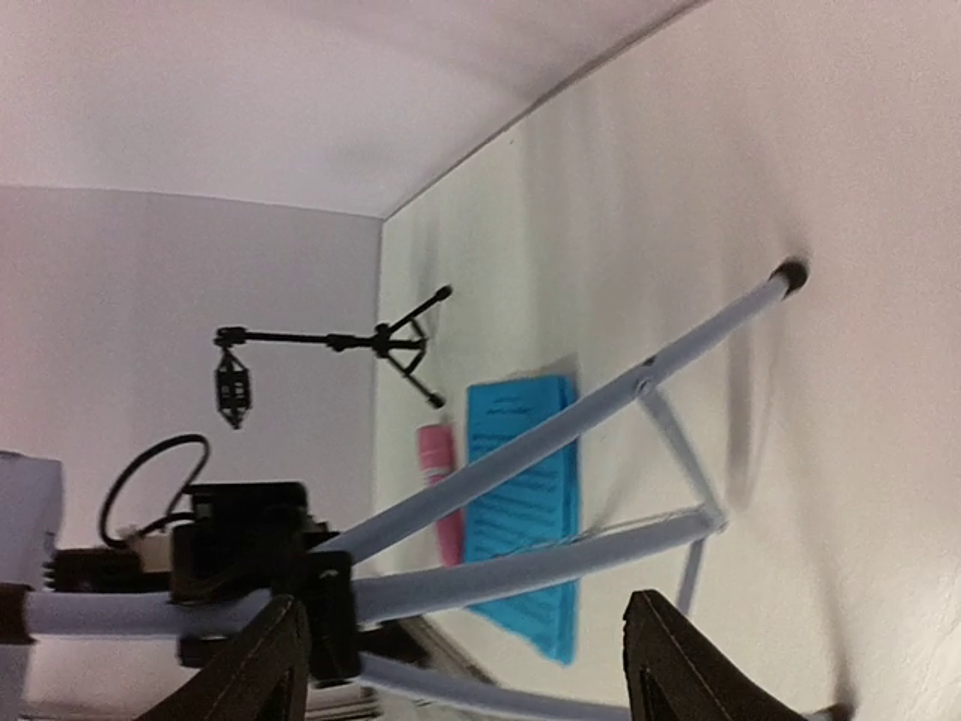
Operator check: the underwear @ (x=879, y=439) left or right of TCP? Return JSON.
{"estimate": null}
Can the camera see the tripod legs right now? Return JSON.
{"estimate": true}
